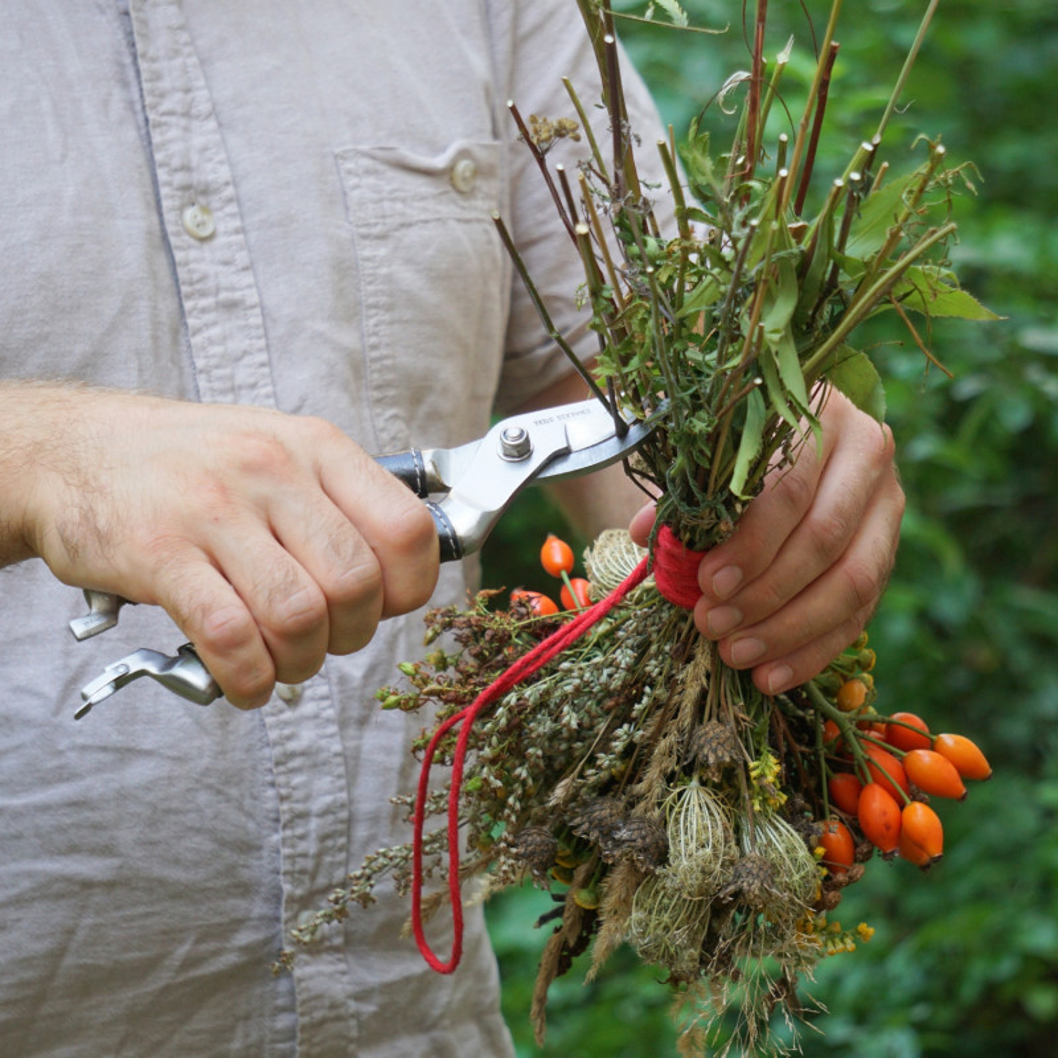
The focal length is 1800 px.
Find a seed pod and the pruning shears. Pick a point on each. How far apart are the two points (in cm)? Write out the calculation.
Seed pod: at (880, 817), depth: about 58.9 cm
Pruning shears: at (447, 499), depth: about 58.3 cm
Offset in the image plane: about 17.6 cm
Depth offset = 58.9 - 58.3 = 0.6 cm
Total distance = sqrt(offset in the image plane^2 + depth offset^2) = sqrt(17.6^2 + 0.6^2) = 17.6 cm
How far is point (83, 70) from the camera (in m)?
0.658
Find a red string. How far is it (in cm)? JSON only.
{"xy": [523, 668], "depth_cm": 59.1}
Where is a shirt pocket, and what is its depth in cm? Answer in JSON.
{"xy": [427, 286], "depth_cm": 70.8}
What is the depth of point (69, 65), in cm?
65.5
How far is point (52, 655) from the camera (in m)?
0.633
